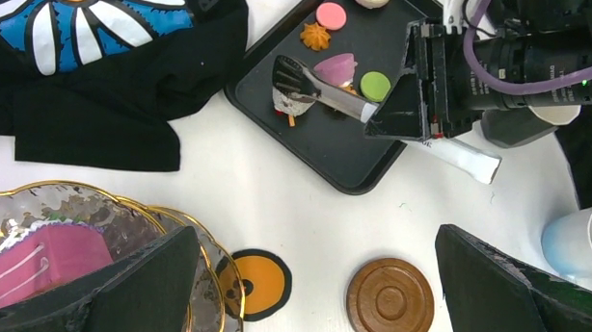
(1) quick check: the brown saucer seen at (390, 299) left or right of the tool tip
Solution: Right.
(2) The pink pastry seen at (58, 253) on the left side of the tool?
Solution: Yes.
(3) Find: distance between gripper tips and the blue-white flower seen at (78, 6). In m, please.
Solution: 0.437 metres.
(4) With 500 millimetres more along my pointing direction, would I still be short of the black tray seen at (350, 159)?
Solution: No.
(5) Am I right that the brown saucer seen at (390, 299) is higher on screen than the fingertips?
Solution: No.
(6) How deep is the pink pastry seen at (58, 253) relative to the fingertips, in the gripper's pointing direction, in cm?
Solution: 2.4 centimetres.
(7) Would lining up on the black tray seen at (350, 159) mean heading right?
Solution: Yes.
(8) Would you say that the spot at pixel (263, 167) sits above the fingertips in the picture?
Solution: Yes.
